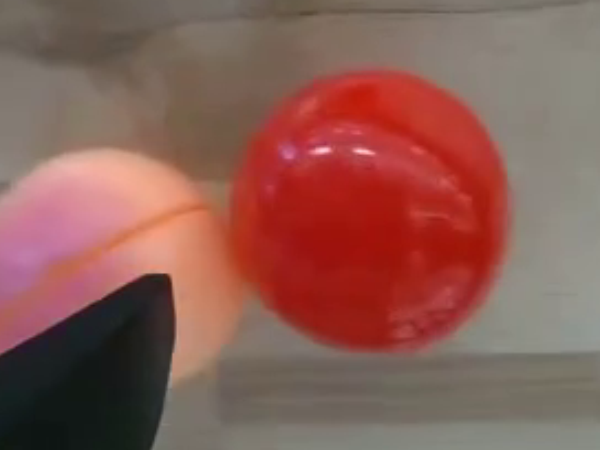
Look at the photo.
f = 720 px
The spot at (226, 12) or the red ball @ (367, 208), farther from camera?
the spot at (226, 12)
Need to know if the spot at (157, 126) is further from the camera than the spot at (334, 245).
yes
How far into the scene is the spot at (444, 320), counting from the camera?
13.2 cm
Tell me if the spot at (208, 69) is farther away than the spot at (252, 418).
no
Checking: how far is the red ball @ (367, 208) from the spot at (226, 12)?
5.9 cm
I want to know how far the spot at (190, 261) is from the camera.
13.4 cm
